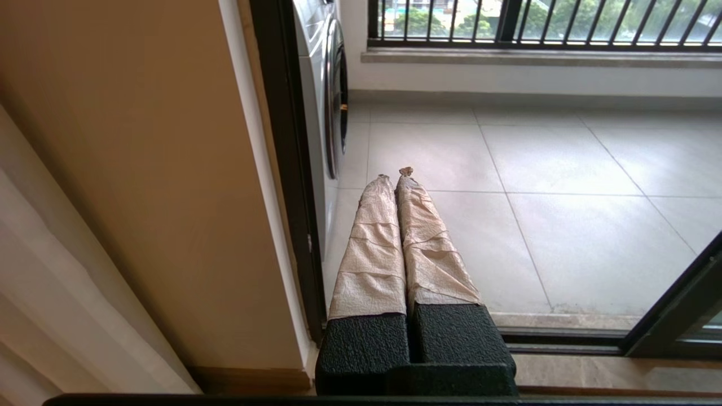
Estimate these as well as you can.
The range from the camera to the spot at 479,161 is 5.9 feet.
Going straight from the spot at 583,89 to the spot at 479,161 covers 3.3 feet.
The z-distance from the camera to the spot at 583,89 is 7.2 feet.
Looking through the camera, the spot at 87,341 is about 2.1 feet away.
